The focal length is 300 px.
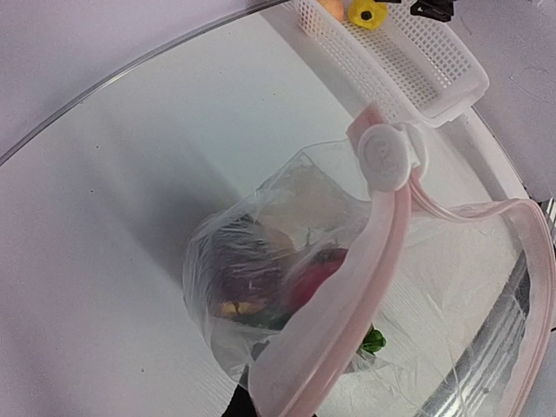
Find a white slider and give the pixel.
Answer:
(387, 156)

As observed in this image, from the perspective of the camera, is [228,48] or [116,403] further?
[228,48]

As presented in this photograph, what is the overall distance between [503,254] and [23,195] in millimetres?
821

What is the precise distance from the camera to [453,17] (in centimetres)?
45.1

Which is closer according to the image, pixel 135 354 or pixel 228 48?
pixel 135 354

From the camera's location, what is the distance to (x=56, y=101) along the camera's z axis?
0.36m

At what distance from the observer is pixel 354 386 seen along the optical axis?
0.34 m

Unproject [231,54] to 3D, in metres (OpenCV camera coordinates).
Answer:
(-0.062, -0.243, 0.439)

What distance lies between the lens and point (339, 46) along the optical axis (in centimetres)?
39.8

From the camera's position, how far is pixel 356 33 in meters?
0.50

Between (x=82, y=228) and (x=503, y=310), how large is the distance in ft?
2.30

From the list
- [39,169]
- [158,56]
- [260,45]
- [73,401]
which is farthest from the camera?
[260,45]

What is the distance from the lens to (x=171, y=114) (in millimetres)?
394

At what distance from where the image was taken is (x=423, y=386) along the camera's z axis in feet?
1.16

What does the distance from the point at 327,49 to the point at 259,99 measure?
150mm

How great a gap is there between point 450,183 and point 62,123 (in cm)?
64.2

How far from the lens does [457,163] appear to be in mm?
468

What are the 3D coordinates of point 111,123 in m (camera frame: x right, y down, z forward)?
(-0.228, -0.115, 0.375)
